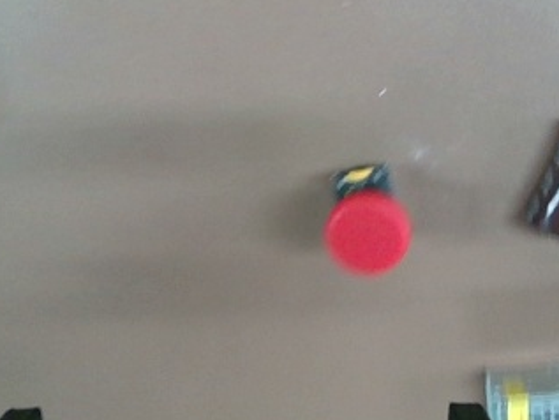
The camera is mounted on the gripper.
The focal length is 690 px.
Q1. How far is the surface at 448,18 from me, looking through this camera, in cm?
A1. 35.2 cm.

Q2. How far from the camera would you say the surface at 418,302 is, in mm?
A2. It's roughly 396 mm from the lens.

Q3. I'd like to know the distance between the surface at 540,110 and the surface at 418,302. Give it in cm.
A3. Straight line: 12.7 cm.

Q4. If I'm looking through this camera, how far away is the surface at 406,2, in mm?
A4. Depth: 352 mm.

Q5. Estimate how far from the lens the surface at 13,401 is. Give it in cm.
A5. Its depth is about 44.1 cm.

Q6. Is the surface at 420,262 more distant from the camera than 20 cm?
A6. Yes.

